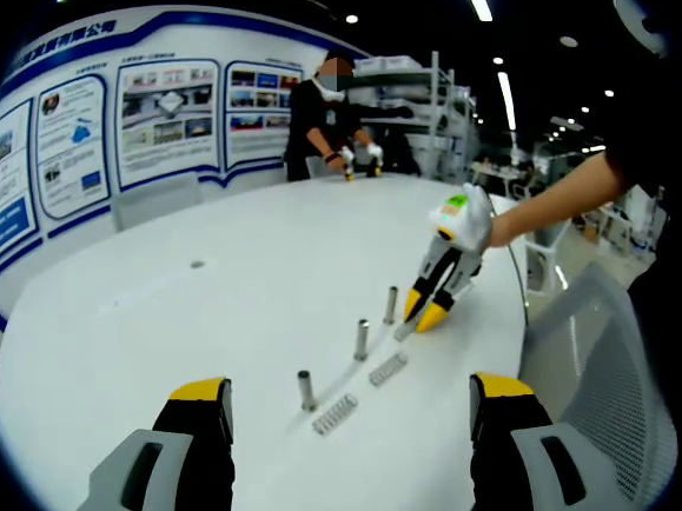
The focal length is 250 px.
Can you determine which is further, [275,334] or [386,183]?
[386,183]

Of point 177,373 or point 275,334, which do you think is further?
point 275,334

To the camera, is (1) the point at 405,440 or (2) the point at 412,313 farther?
(2) the point at 412,313

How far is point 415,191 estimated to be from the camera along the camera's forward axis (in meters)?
1.224

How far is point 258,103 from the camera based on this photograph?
204.4 centimetres

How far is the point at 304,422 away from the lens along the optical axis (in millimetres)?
206

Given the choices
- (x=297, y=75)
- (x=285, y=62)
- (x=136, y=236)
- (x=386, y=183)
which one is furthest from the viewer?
(x=297, y=75)

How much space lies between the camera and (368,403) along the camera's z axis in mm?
228

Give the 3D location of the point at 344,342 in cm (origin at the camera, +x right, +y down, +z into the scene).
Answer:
(0.4, 11.2, 31.1)

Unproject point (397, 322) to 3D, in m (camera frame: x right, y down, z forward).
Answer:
(0.082, 0.096, 0.345)

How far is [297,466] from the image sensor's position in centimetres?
16.1

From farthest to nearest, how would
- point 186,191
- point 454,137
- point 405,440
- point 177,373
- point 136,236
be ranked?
point 454,137 → point 186,191 → point 136,236 → point 177,373 → point 405,440

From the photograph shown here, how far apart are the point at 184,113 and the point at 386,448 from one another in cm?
236.8

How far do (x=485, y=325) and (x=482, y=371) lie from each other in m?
0.097

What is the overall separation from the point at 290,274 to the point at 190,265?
0.783ft

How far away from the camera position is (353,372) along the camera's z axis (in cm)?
26.5

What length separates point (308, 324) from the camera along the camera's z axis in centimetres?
33.9

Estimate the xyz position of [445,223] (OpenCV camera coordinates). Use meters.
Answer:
(0.125, -0.039, 0.278)

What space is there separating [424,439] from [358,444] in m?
0.065

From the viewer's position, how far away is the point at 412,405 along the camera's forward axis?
22.2cm

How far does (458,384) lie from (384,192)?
1028 mm

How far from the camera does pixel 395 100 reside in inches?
85.44

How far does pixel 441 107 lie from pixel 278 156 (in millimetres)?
1840
